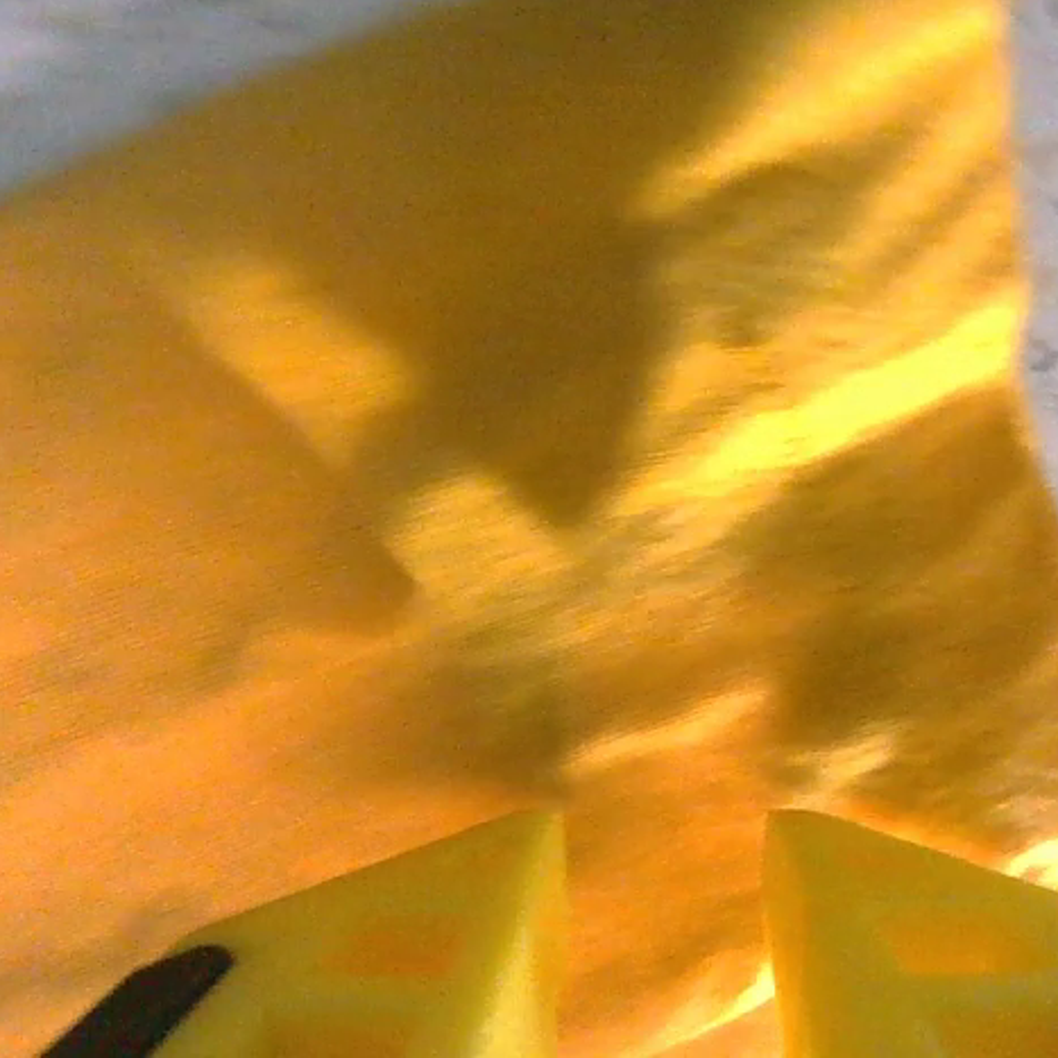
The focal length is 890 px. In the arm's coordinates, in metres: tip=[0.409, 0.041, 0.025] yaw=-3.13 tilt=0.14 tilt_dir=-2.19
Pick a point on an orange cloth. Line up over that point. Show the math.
Orange cloth: at (495, 417)
Spot straight below the gripper: (655, 783)
Gap right in the picture ≈ -0.015 m
Gap up in the picture ≈ 0.044 m
Picture right, in the arm's axes = (cos(yaw), sin(yaw)) = (cos(-3.13), sin(-3.13)) = (-1.000, -0.012)
Picture up, in the arm's axes = (-sin(yaw), cos(yaw)) = (0.012, -1.000)
Move = gap right × picture right + gap up × picture up = -0.015 × (-1.000, -0.012) + 0.044 × (0.012, -1.000) = (0.016, -0.044) m
Goal = tip + move = (0.409, 0.041) + (0.016, -0.044) = (0.425, -0.003) m
Distance to move = √(0.016² + (-0.044)²) = 0.047 m
Lined up already (within 0.02 m)? 0.047 ≥ 0.02, so no
